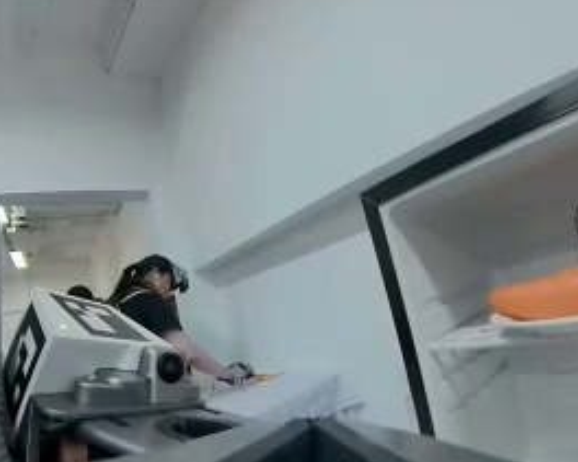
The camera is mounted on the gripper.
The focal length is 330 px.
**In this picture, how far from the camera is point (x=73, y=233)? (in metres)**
Approx. 3.360m.

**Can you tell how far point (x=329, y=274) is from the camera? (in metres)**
Approx. 1.401m.

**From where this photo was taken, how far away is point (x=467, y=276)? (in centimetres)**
Approx. 39.1cm.

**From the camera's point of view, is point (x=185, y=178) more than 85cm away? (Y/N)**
Y.

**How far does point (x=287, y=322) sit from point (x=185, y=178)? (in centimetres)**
Approx. 113.7cm.

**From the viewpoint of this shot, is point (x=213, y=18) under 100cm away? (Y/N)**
N.

